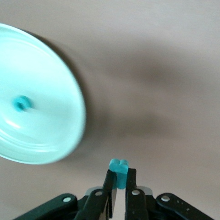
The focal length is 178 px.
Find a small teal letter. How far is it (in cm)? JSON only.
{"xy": [119, 166], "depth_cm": 15.0}
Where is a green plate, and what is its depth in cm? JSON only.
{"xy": [44, 69], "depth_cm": 23.1}
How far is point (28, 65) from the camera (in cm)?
23.3
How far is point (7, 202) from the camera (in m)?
0.368
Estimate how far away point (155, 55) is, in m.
0.214
